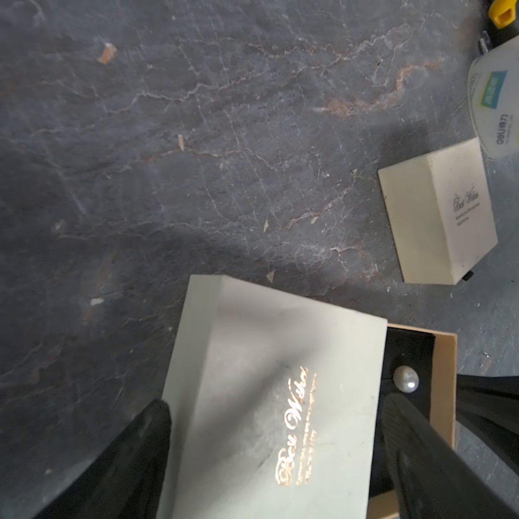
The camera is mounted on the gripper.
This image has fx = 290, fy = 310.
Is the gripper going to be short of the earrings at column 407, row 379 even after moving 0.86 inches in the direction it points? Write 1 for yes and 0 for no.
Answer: 1
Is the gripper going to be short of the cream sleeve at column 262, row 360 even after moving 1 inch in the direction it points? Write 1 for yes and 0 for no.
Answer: 0
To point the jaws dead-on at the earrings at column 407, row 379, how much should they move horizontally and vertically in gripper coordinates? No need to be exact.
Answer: Right by 3 inches / down by 2 inches
